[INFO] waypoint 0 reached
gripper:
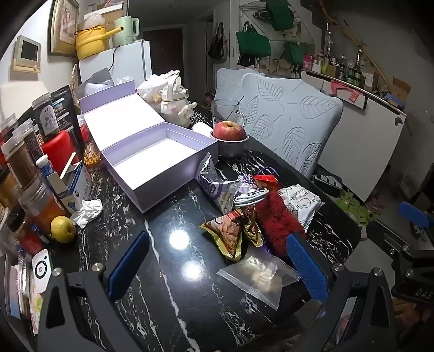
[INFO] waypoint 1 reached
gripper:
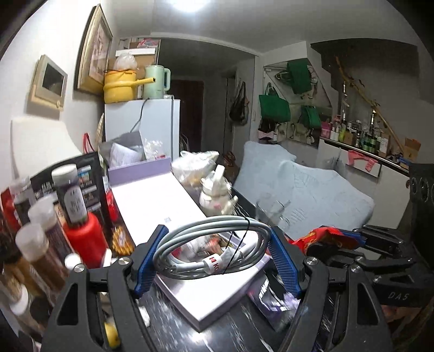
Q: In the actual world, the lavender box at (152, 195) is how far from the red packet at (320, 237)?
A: 45.8 centimeters
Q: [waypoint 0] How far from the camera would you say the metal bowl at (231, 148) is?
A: 38.8 centimeters
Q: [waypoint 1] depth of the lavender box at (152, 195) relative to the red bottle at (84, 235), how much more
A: 23.4 centimeters
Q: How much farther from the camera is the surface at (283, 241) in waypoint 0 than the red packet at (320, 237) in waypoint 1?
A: 8.0 centimeters
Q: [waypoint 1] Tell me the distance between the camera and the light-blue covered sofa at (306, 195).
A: 58.7 centimeters
